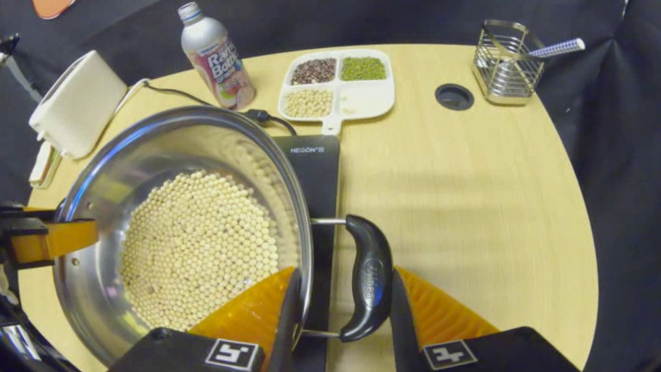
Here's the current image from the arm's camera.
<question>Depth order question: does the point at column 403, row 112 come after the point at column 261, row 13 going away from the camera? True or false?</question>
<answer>false</answer>
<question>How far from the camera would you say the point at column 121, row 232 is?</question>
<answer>0.232 metres</answer>
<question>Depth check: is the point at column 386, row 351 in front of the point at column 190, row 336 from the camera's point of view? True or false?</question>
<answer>false</answer>
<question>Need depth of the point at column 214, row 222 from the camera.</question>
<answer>0.231 metres</answer>
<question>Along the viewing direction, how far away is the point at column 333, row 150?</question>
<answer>0.267 metres</answer>
